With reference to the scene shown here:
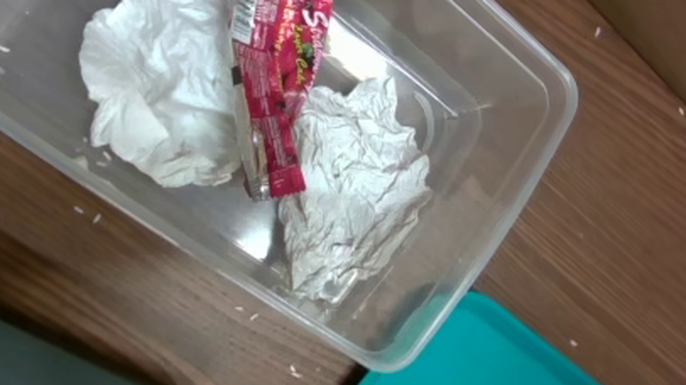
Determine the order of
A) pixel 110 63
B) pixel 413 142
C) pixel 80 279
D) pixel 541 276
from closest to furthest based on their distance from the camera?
1. pixel 110 63
2. pixel 80 279
3. pixel 413 142
4. pixel 541 276

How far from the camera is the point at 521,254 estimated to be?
1.392 ft

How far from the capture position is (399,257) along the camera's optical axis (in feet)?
1.170

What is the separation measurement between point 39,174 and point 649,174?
44.5 cm

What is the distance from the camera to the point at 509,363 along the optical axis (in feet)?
1.372

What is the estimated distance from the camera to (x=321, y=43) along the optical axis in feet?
1.120

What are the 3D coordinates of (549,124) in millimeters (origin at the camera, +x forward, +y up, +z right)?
(311, 36, 109)

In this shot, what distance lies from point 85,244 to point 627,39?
41.7 centimetres

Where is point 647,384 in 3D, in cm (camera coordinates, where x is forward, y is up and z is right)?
(46.3, -15.6, 24.5)

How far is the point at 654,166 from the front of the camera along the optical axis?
46.0 cm

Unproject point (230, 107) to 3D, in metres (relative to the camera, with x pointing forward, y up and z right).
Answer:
(0.324, 0.050, -0.067)

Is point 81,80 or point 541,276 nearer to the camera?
point 81,80

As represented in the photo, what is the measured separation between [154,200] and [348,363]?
17.5 centimetres

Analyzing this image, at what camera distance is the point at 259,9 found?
1.069 ft

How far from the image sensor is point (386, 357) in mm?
276

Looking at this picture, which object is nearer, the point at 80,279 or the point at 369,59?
the point at 80,279

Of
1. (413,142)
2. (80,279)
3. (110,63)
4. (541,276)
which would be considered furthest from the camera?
(541,276)

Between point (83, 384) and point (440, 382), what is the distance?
24.8 cm

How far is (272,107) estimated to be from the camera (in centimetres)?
31.8

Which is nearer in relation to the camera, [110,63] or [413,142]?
[110,63]

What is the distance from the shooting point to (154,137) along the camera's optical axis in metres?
0.311

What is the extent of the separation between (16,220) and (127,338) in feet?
0.332

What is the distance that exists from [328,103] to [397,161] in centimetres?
5.9
